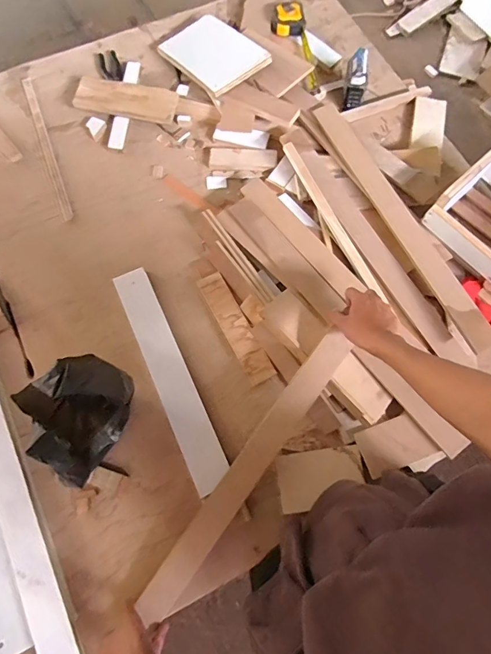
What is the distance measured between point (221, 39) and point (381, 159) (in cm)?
45.8

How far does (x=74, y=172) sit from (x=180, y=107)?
10.87 inches

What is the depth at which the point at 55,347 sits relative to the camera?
782 millimetres

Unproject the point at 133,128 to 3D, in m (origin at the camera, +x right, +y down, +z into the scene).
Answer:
(-0.251, -0.447, 0.919)

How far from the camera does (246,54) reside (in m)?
0.880

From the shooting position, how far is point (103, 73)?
3.179 ft

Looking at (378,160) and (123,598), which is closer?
(123,598)

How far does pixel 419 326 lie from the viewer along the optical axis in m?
0.755

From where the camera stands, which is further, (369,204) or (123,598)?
(369,204)

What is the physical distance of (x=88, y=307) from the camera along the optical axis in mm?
804

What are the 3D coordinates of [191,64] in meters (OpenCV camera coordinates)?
(-0.118, -0.581, 0.899)

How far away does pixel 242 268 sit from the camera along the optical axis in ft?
2.529

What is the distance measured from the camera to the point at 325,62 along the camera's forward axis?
965 mm

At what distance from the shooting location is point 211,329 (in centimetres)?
77.6

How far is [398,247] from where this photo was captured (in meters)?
0.780

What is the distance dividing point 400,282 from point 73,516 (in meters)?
0.717

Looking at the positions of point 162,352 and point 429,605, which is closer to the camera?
point 429,605

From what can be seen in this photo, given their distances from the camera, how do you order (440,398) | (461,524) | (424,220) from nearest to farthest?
(461,524)
(440,398)
(424,220)

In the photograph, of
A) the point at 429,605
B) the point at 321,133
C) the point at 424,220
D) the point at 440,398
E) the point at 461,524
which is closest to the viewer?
the point at 429,605

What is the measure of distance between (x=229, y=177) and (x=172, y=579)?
760mm

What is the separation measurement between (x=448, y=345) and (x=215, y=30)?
0.862m

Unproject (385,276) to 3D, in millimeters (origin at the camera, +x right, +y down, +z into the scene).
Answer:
(269, -97, 774)

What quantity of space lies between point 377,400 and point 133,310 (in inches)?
18.86
